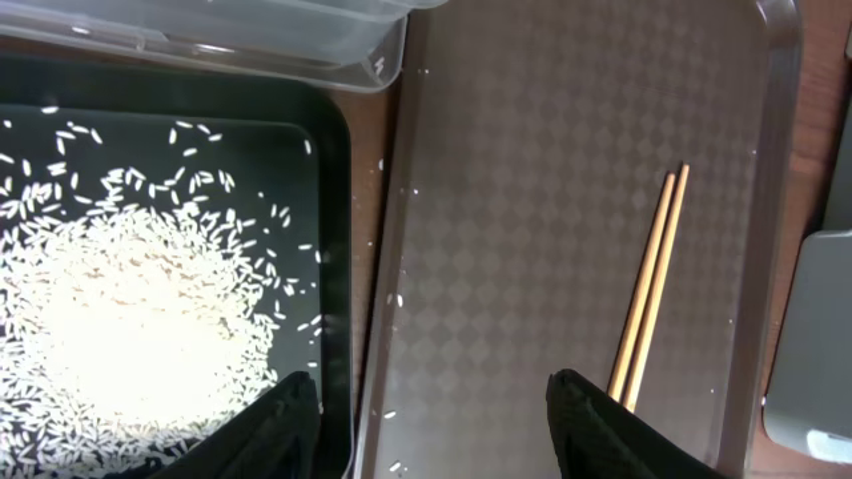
forward end effector travel left to the chopstick at pixel [646, 272] (cm) = 18.7
the black tray at pixel [270, 112] lateral side vs the fingertips = left
fingers to the black tray at pixel [270, 112] forward along the tool axis (cm) = 14.5
TCP lateral offset to the chopstick at pixel [646, 272] (cm) = right by 15.0
